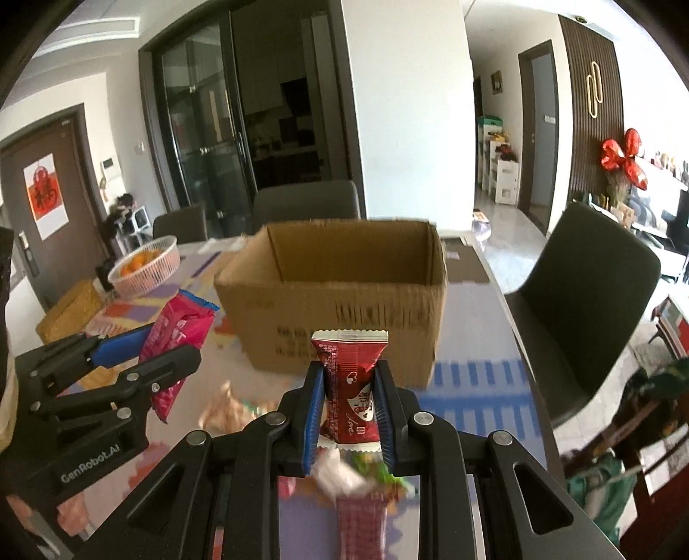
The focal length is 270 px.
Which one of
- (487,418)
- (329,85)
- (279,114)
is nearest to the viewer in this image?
(487,418)

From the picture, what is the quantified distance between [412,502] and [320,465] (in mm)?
95

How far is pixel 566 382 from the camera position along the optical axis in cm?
46.5

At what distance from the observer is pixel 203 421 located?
0.243 metres

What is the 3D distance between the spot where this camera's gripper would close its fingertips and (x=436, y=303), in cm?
11.0

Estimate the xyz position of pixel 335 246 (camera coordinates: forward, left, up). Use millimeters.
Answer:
(357, 17, 68)

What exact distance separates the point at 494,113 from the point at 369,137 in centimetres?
339.8

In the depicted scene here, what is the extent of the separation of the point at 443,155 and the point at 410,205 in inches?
13.12

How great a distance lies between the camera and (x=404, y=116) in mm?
1062

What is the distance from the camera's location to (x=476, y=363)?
31.0 cm

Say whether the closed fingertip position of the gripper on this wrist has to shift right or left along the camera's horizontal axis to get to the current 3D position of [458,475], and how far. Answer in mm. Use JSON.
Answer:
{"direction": "right", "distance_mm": 25}

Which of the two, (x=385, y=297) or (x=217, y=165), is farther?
(x=217, y=165)

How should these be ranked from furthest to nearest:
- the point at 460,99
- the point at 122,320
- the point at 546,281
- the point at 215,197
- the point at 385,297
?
the point at 215,197
the point at 460,99
the point at 546,281
the point at 122,320
the point at 385,297

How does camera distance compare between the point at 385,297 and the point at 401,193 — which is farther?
the point at 401,193

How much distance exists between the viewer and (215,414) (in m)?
0.249

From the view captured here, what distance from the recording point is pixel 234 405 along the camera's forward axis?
255mm

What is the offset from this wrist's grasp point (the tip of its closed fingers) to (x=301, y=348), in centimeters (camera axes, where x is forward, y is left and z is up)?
(15.2, 5.2, -1.9)

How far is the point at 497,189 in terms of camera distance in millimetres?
2850

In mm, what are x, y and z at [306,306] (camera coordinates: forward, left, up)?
(239, 38, -9)

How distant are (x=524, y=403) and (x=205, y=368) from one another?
0.440 m

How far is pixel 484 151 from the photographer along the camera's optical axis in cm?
305.2

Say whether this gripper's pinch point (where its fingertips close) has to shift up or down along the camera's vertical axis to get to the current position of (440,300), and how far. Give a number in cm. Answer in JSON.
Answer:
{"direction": "up", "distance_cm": 3.3}

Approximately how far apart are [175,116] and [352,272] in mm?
2021

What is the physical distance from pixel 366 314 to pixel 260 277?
0.610ft

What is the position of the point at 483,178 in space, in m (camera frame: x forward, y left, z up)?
(3.284, -1.999, 1.739)

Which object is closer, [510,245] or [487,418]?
[487,418]

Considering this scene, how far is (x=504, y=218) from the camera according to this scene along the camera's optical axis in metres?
2.565
